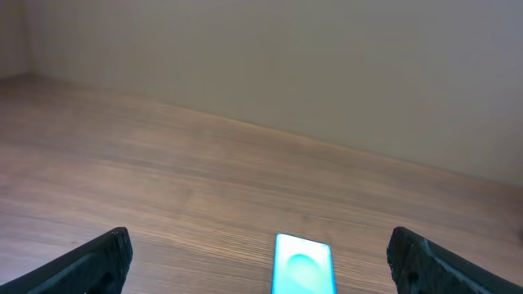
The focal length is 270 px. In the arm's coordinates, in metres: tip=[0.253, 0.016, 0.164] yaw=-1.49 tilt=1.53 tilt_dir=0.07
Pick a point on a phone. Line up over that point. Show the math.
Phone: pixel (304, 266)
Where the gripper would land: below the picture
Error right in the picture ≈ 0.093 m
Error up in the picture ≈ 0.136 m
Picture right, in the arm's axes = (cos(yaw), sin(yaw)) = (cos(-1.49), sin(-1.49)) = (0.081, -0.997)
Picture up, in the arm's axes = (-sin(yaw), cos(yaw)) = (0.997, 0.081)
Move = error right × picture right + error up × picture up = 0.093 × (0.081, -0.997) + 0.136 × (0.997, 0.081) = (0.143, -0.082) m
New position = tip + move = (0.253, 0.016) + (0.143, -0.082) = (0.396, -0.066) m
Length of the move = √(0.143² + (-0.082)²) = 0.165 m
Lined up to begin with (within 0.02 m)? 0.165 ≥ 0.02, so no
